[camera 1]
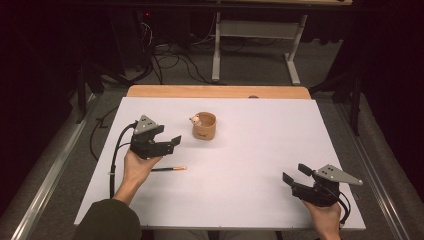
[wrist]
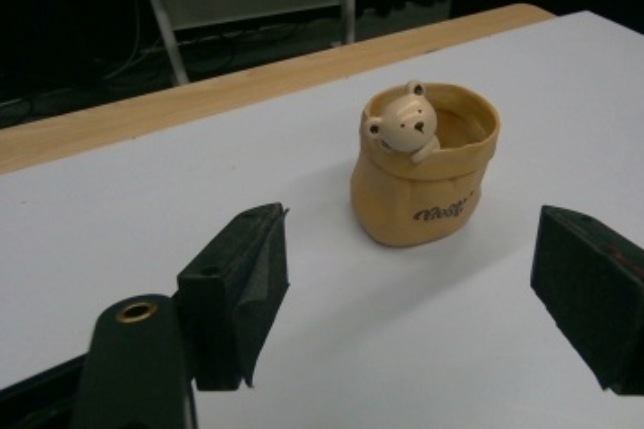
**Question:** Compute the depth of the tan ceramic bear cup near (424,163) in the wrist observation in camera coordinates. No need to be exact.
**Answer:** Close to 20 cm.

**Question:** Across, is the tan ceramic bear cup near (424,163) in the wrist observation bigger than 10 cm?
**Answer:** no

